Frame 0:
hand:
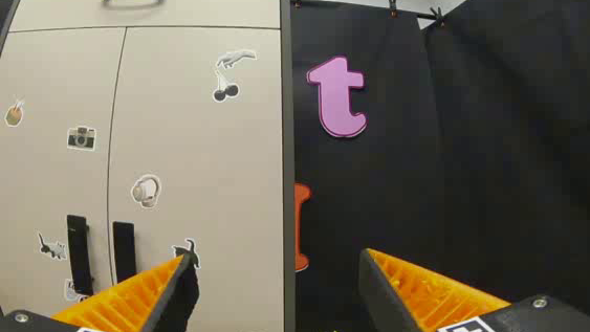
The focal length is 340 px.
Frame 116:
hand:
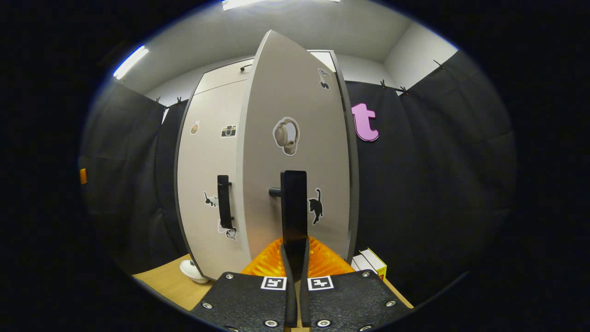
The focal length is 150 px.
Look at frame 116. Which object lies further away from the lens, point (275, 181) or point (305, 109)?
Point (305, 109) is the more distant one.
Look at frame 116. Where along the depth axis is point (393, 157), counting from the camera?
Maybe 51.1 cm.
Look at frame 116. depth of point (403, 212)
I'd estimate 46.6 cm.
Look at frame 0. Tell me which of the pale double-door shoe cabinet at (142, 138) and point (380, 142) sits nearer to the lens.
The pale double-door shoe cabinet at (142, 138) is closest.
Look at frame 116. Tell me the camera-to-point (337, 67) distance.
Maybe 21.6 cm.
